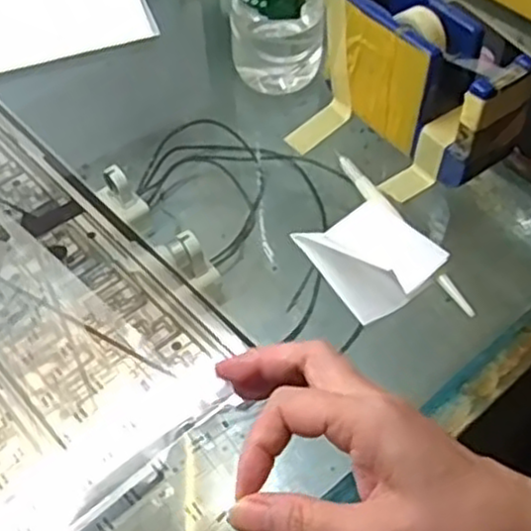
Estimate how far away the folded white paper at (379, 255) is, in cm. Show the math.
Edge pixels: (292, 235), (447, 259)
Actual size ≈ 9.0 cm
Apparent size = √((447 − 292)² + (259 − 235)²) = 157 px
Focal length ≈ 720 px
Distance from the camera = focal length × actual size ÷ apparent size = 720 × 9.0 ÷ 157 = 41.3 cm
